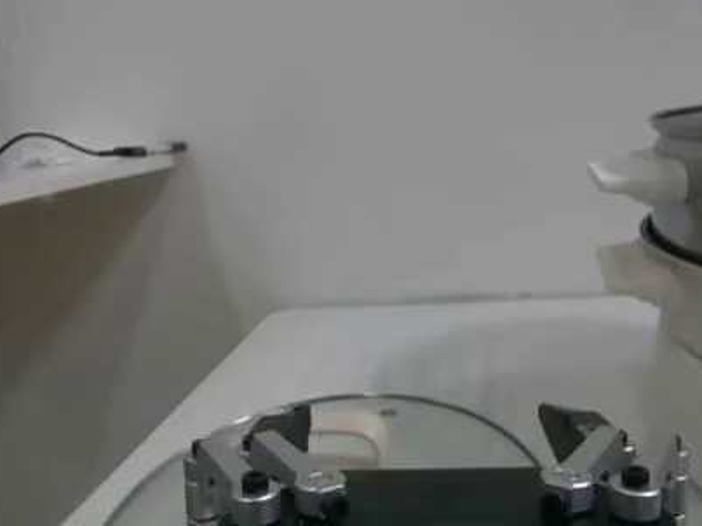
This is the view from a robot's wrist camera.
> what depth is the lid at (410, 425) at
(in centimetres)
It's roughly 43.0 cm from the lens.
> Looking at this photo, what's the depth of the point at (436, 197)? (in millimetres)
Close to 673 mm.
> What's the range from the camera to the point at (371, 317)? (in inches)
That's 26.5 in.
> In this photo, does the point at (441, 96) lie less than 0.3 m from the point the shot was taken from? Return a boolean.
False
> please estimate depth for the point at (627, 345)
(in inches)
That's 20.5 in.
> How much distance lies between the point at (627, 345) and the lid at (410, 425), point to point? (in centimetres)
I'd say 24.0 cm.
